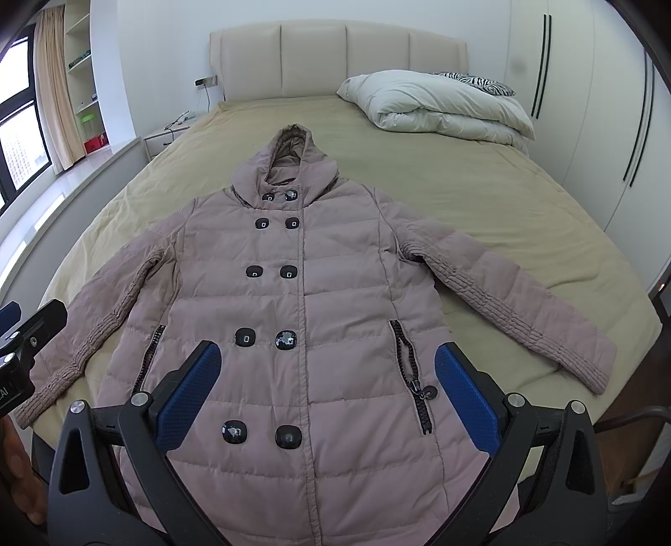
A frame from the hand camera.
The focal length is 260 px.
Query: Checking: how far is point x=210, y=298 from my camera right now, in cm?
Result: Its depth is about 35 centimetres.
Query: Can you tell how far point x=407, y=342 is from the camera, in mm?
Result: About 307 millimetres from the camera.
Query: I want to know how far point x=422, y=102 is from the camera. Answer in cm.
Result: Roughly 87 centimetres from the viewpoint.
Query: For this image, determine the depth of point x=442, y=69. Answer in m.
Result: It's 1.31 metres away.
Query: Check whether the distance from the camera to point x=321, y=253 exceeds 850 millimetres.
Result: No
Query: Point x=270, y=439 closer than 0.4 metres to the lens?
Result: Yes
